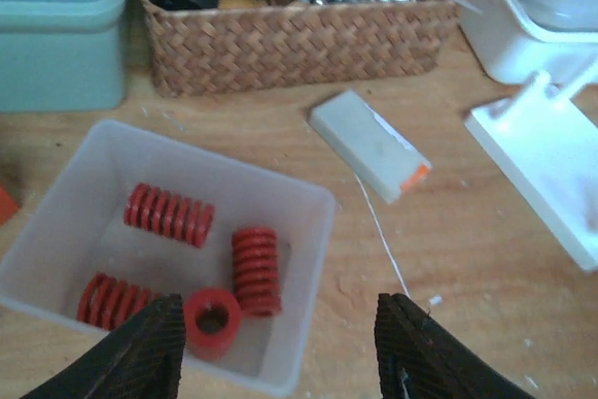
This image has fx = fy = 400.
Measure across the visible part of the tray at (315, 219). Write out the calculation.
True span ≈ 14.3 cm
Edges: (40, 206), (315, 298)
Apparent span = sqrt((315 - 40)^2 + (298 - 206)^2) = 290 px
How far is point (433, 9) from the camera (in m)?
0.32
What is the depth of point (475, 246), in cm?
30.9
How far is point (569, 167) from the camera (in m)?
0.35
